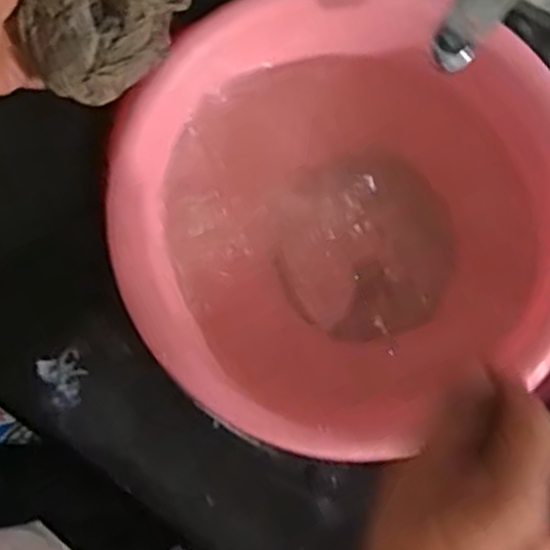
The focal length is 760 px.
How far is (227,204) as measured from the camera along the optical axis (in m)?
0.60

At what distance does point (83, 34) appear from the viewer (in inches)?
16.75

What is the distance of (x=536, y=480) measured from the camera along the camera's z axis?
1.225ft

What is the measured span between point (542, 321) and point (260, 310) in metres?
0.21

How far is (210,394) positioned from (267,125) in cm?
22.0

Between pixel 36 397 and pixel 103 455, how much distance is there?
61 mm

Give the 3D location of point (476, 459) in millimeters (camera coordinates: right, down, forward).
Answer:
(103, 93, 385)

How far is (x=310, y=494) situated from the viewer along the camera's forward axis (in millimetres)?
521

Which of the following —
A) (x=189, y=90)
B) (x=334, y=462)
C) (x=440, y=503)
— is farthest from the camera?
(x=189, y=90)

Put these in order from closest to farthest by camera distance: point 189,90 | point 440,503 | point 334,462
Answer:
point 440,503 → point 334,462 → point 189,90

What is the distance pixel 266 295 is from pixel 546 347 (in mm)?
215

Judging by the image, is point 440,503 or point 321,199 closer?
point 440,503

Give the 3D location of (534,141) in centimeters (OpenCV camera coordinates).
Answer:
(19.7, -10.2, 55.8)

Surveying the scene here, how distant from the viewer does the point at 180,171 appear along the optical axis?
59.7 centimetres

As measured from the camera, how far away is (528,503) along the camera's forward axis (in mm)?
372

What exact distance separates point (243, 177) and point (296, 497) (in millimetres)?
244

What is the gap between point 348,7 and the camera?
0.57m

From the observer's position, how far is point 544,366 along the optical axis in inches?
20.37

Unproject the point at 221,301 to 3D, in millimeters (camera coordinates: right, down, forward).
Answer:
(-41, 19, 591)

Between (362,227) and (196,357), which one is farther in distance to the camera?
(362,227)

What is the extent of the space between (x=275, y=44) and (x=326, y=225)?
5.90 inches

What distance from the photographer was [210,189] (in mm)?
600
